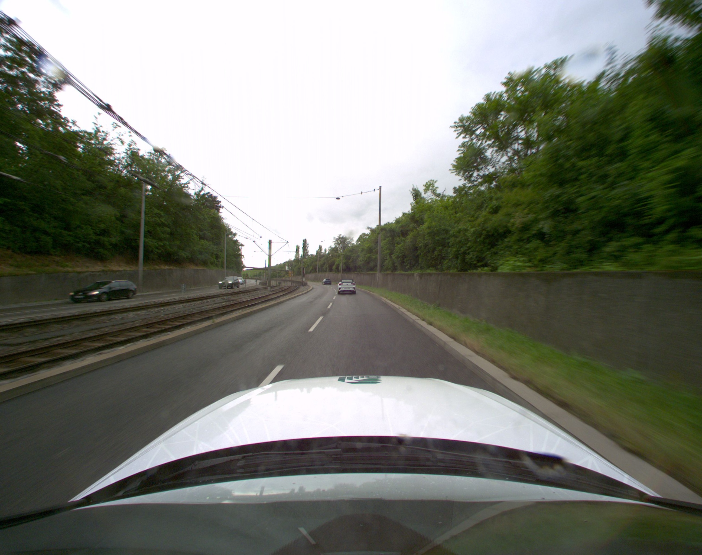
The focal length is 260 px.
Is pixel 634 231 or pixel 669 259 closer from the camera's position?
pixel 669 259

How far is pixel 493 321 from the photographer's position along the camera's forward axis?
6.52m

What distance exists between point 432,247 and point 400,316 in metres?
6.63

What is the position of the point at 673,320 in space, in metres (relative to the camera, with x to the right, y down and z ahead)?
(3.46, 0.48, 2.87)

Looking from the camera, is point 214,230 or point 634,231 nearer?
point 634,231

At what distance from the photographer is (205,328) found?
806 centimetres

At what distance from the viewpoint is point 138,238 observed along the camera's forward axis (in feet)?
93.9

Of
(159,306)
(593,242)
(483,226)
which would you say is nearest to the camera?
(593,242)

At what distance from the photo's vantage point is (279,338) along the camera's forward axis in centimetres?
654

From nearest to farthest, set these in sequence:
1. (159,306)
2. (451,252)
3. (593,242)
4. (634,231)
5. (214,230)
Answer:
(634,231) < (593,242) < (451,252) < (159,306) < (214,230)

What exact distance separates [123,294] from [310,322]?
20.0 meters

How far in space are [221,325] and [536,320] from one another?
8.88 meters

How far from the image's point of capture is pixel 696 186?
370 centimetres

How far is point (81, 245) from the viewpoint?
71.1ft

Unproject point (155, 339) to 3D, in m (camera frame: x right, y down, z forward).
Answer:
(-4.73, 1.47, 6.18)

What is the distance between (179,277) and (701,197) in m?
43.1

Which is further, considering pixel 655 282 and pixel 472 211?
pixel 472 211

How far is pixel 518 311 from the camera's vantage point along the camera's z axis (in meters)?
5.56

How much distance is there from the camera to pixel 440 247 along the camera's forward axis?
45.6 ft

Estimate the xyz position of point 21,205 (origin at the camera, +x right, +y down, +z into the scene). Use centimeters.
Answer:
(-2294, -480, 1803)

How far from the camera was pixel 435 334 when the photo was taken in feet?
20.9

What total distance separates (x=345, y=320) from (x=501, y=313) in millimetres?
4891

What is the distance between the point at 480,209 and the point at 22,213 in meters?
29.5
